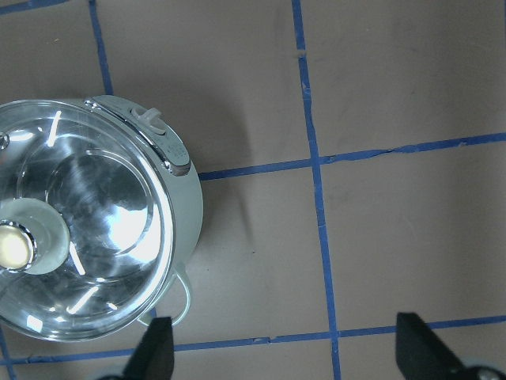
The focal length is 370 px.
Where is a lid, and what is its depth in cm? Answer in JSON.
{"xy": [88, 229], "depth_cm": 44.8}
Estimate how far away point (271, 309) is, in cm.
49.3
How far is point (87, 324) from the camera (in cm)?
37.4
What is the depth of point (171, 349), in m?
0.147
